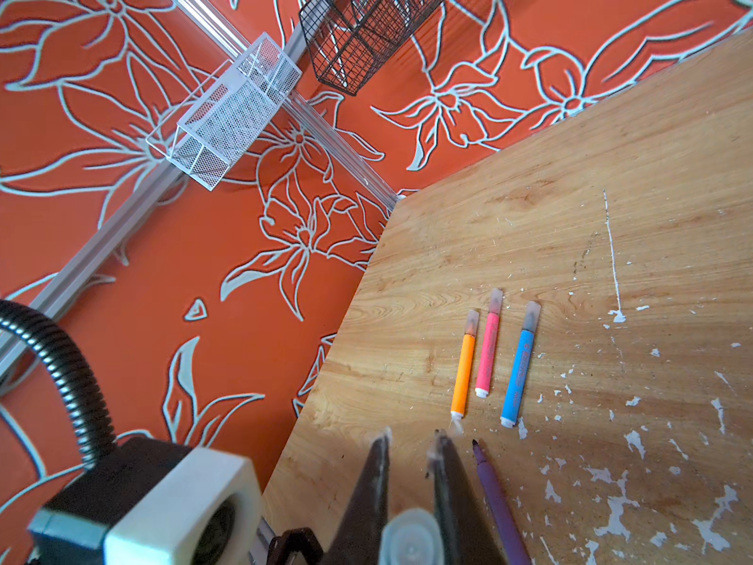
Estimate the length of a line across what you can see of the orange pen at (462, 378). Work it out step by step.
True size ≈ 13.5 cm
Edge pixels: (456, 419), (473, 310)
Size in pixels = √((473 − 456)² + (419 − 310)²) = 110 px
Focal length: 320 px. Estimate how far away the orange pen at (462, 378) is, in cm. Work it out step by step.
Distance from the camera = focal length × true size ÷ size in pixels = 320 × 13.5 ÷ 110 = 39.3 cm
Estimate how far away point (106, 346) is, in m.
0.505
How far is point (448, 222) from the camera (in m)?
0.637
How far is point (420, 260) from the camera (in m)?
0.637
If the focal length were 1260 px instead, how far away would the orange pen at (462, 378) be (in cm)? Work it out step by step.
Distance from the camera = focal length × true size ÷ size in pixels = 1260 × 13.5 ÷ 110 = 154.6 cm
